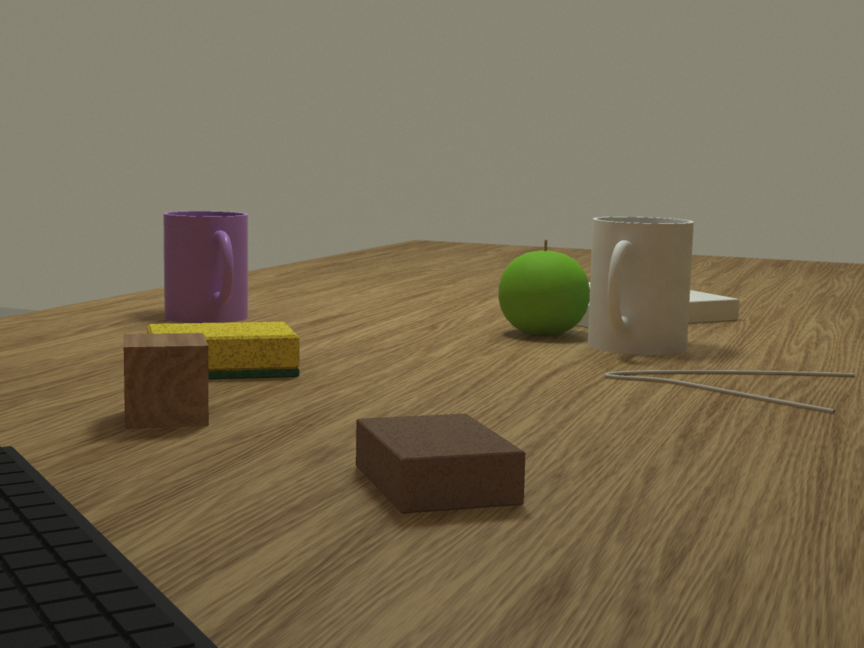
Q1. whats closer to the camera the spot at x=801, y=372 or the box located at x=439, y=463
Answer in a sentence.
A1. Between the box located at x=439, y=463 and the spot at x=801, y=372, the nearer to the camera turns out to be the box located at x=439, y=463.

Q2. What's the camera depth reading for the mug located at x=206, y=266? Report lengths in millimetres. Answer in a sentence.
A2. The camera is separated from the mug located at x=206, y=266 by 1152 millimeters.

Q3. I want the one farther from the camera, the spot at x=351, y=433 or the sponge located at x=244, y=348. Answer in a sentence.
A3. Of the spot at x=351, y=433 and the sponge located at x=244, y=348, the one farther from the camera is the sponge located at x=244, y=348.

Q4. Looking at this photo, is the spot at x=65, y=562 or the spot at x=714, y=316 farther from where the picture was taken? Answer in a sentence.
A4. Between the spot at x=714, y=316 and the spot at x=65, y=562, the one that lies farther from the camera is the spot at x=714, y=316.

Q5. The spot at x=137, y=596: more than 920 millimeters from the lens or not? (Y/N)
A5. N

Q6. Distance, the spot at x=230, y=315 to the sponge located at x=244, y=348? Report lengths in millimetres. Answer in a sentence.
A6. The direct distance between the spot at x=230, y=315 and the sponge located at x=244, y=348 works out to 277 millimeters.

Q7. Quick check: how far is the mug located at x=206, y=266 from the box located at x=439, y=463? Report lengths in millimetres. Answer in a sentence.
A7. Measured point to point, the mug located at x=206, y=266 and the box located at x=439, y=463 are 612 millimeters apart.

